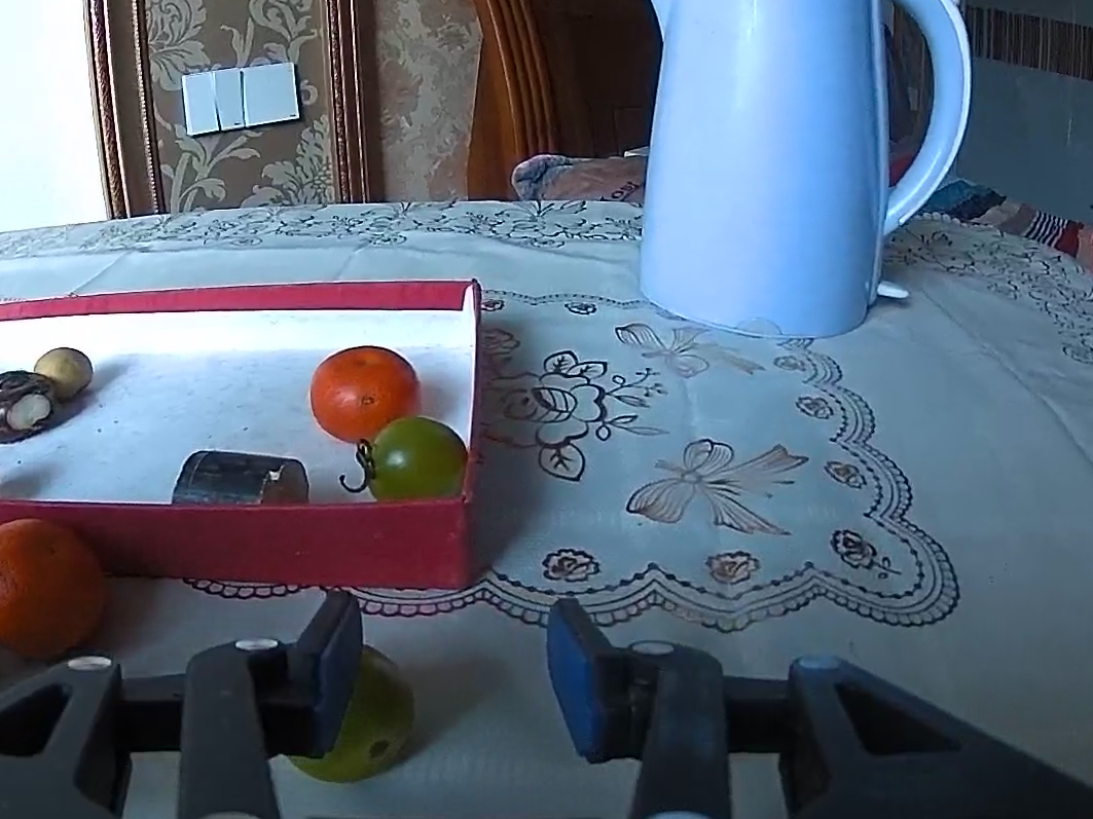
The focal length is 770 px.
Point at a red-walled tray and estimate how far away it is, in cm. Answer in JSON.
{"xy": [211, 367], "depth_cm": 37.8}
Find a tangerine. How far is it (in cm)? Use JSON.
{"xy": [34, 575], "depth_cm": 19.4}
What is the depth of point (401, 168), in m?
1.275
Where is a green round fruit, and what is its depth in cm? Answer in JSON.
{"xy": [376, 724], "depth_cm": 15.2}
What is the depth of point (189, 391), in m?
0.358
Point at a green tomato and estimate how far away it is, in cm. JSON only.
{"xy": [416, 459], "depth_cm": 25.1}
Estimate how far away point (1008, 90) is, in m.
2.523
